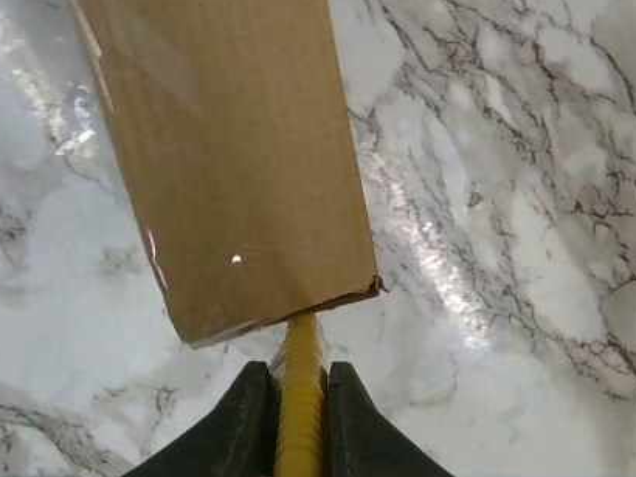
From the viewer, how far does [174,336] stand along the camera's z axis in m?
0.25

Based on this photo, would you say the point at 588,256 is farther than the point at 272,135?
Yes

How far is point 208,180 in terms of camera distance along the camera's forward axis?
0.14m

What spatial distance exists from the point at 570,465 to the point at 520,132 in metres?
0.16

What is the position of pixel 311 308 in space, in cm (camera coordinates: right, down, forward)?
(-0.2, 1.8, 15.2)

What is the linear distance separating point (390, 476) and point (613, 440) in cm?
24.1

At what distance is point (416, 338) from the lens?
0.25 metres

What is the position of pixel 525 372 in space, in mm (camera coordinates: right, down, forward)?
(91, 59, 261)

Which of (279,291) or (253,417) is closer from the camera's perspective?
(253,417)

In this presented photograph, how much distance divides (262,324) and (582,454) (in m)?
0.20

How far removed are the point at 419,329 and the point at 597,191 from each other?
0.297 feet

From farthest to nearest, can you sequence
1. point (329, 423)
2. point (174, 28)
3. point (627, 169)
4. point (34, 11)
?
point (627, 169) → point (34, 11) → point (174, 28) → point (329, 423)

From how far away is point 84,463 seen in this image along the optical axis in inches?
10.13

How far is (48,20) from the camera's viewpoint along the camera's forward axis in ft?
0.72

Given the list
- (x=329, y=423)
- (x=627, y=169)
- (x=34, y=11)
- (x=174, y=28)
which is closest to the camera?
(x=329, y=423)

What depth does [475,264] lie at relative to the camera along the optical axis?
0.25 m

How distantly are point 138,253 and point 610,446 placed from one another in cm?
22.8

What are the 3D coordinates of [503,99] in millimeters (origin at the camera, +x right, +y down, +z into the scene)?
(70, -52, 234)

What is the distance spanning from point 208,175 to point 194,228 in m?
0.01

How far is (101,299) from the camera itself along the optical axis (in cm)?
24.2

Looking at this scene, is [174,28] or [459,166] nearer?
[174,28]

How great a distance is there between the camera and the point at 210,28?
0.13 m

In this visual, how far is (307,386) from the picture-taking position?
0.403ft
